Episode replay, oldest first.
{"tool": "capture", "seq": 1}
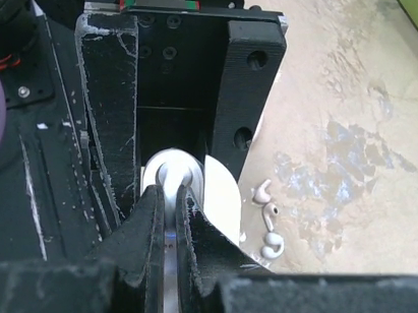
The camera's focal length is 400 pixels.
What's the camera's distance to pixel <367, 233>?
0.467 m
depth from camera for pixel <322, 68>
0.538 m
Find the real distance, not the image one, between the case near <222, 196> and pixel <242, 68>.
0.048 m
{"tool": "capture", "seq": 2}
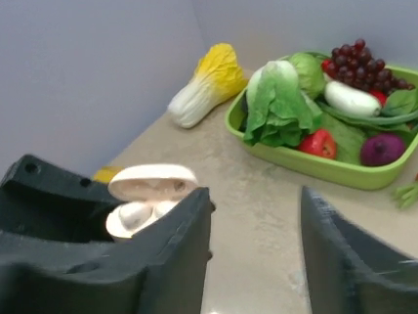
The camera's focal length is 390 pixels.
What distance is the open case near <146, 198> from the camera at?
0.235 m
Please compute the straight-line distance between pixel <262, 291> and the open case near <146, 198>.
0.387 m
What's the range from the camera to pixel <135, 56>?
0.886 m
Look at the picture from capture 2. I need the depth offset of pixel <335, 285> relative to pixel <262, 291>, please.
-0.487 m
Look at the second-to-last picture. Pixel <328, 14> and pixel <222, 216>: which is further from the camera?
Pixel <328, 14>
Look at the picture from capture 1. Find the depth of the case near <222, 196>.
0.150 m
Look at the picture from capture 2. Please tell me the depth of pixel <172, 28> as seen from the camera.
0.942 m
